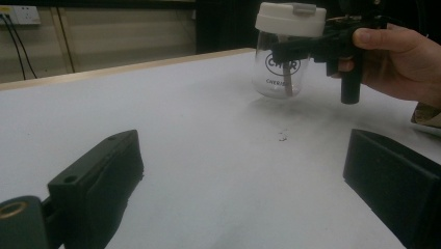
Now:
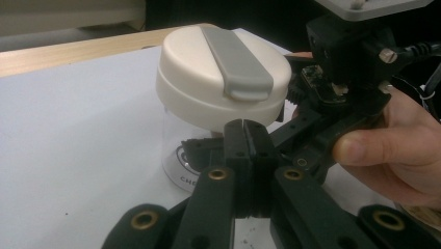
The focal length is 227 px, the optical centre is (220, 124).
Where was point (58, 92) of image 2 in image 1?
[163, 76]
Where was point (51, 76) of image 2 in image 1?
[157, 70]
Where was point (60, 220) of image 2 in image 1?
[179, 118]
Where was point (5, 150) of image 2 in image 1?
[146, 95]
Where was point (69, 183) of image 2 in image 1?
[179, 107]
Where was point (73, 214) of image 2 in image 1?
[184, 116]
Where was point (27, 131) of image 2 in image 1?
[153, 89]
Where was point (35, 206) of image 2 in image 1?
[166, 113]
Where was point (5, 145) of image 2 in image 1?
[145, 93]
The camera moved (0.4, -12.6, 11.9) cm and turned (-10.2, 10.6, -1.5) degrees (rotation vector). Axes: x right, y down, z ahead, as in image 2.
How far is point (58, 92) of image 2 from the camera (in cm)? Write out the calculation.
Match in image 1: (163, 76)
Lens distortion: small
With the camera's turn undone = (163, 76) rotated by (10.2, -10.6, 1.5) degrees = (113, 24)
Parallax in y = 24 - 92 = -68 px
Pixels from centre = 24 - 124 = -100 px
Depth = (focal length × move down - pixels from centre × move ahead) / parallax = (227 × (-12.6) - (-100) × 11.9) / (-68) = (-2860.2 - (-1190)) / (-68) = -1670.2 / (-68) = 24.6 cm
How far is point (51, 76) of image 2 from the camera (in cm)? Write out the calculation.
Match in image 1: (157, 70)
Lens distortion: small
With the camera's turn undone = (157, 70) rotated by (10.2, -10.6, 1.5) degrees = (105, 16)
Parallax in y = 16 - 76 = -60 px
Pixels from centre = 16 - 124 = -108 px
Depth = (focal length × move down - pixels from centre × move ahead) / parallax = (227 × (-12.6) - (-108) × 11.9) / (-60) = (-2860.2 - (-1285.2)) / (-60) = -1575 / (-60) = 26.2 cm
